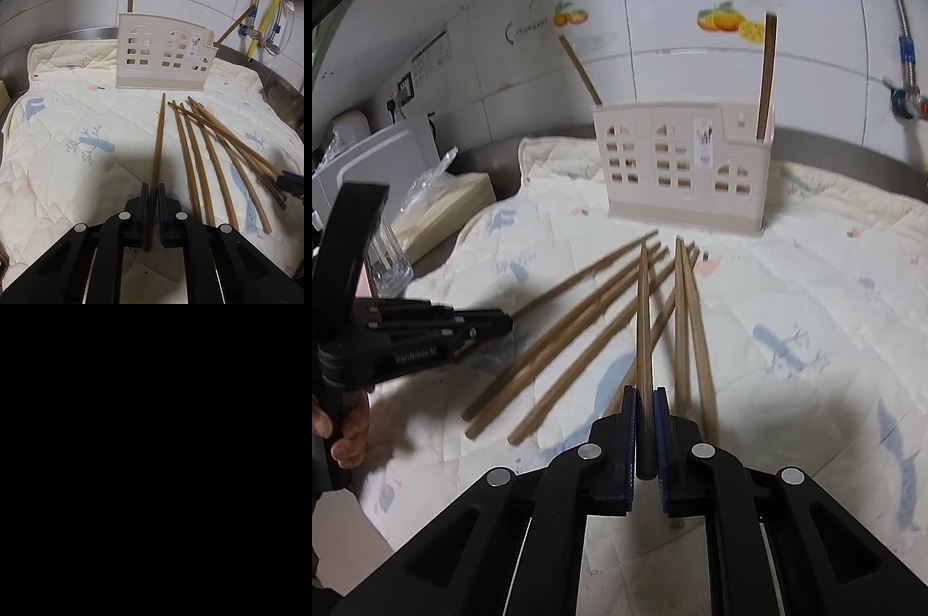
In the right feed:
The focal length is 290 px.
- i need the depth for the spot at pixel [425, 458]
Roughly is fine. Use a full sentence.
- The spot at pixel [425, 458] appears at a camera distance of 14 centimeters.
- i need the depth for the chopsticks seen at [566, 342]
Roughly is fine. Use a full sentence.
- The chopsticks seen at [566, 342] appears at a camera distance of 20 centimeters.
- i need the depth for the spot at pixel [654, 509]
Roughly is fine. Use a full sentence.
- The spot at pixel [654, 509] appears at a camera distance of 11 centimeters.
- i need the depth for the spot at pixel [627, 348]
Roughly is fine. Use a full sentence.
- The spot at pixel [627, 348] appears at a camera distance of 19 centimeters.
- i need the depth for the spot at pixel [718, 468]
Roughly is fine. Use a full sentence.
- The spot at pixel [718, 468] appears at a camera distance of 7 centimeters.
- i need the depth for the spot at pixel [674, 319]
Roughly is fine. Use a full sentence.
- The spot at pixel [674, 319] appears at a camera distance of 20 centimeters.
